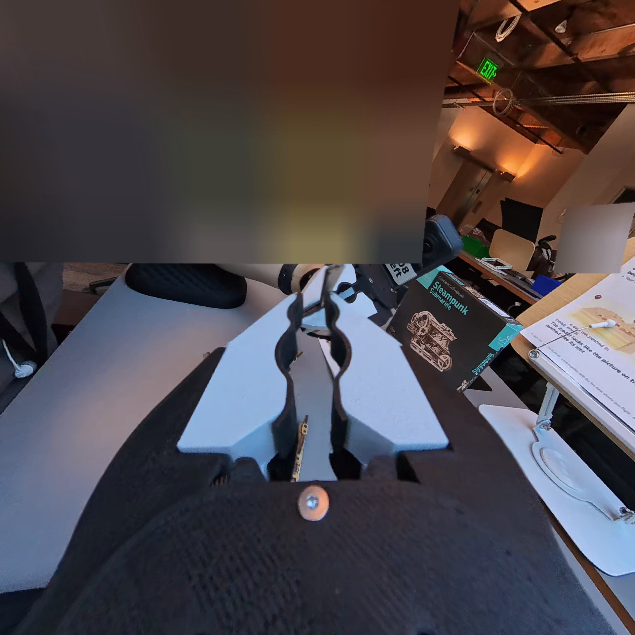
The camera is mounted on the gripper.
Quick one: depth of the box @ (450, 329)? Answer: 428 millimeters
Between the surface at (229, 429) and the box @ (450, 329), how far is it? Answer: 431 millimeters
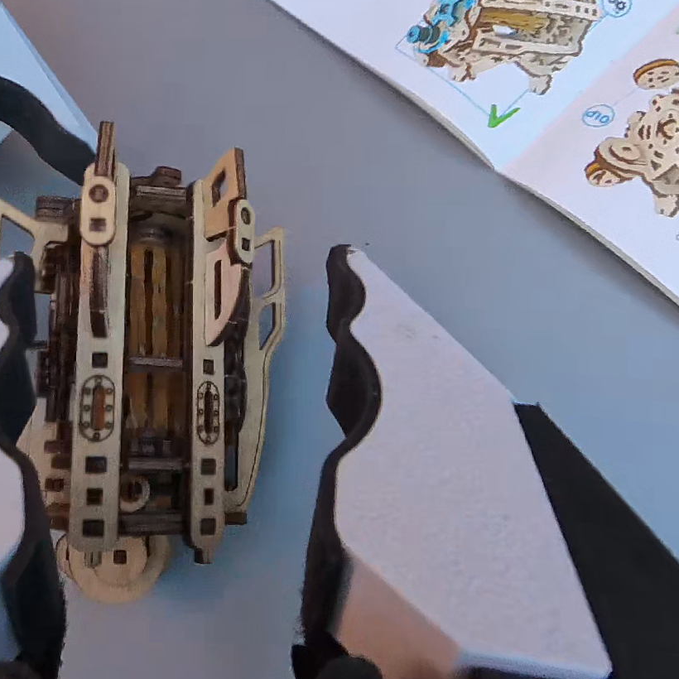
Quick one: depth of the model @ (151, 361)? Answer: 141 millimeters
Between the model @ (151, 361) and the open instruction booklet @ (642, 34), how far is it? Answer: 180 millimeters
